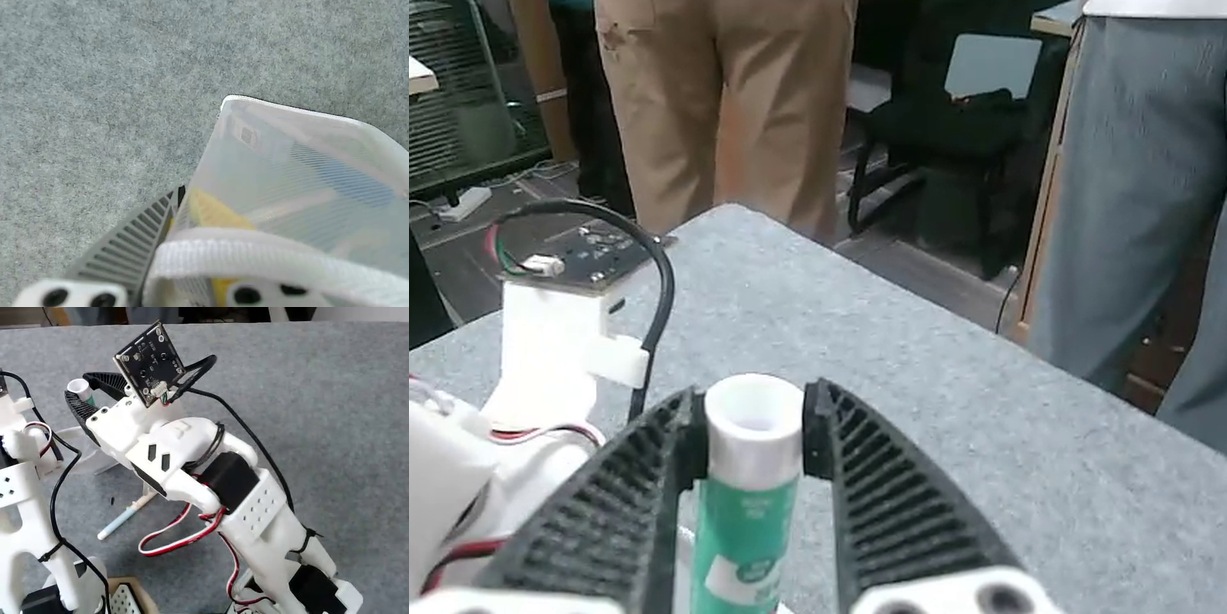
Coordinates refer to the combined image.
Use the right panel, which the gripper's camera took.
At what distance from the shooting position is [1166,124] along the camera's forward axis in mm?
626

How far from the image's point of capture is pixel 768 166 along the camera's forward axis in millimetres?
919

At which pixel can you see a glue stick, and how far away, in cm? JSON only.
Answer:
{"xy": [735, 532], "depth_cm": 13.4}

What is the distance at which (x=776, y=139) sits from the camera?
35.22 inches

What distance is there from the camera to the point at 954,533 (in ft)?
0.289

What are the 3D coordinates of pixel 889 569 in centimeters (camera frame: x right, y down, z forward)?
(0.9, 3.4, 8.5)

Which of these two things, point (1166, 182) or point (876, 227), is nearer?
point (1166, 182)

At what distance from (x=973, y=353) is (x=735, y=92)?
556 millimetres

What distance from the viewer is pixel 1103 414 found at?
1.477 ft

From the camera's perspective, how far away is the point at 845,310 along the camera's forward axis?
1.774 ft

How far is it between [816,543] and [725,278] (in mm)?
266

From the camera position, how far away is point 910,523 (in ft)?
0.298

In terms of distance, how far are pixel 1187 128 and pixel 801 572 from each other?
21.46 inches

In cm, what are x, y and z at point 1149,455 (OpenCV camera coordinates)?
(21.3, 9.6, 42.2)

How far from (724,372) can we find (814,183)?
0.510 metres

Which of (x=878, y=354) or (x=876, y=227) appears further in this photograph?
(x=876, y=227)

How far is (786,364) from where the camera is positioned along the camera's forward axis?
19.39 inches

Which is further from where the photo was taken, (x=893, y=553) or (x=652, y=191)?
(x=652, y=191)
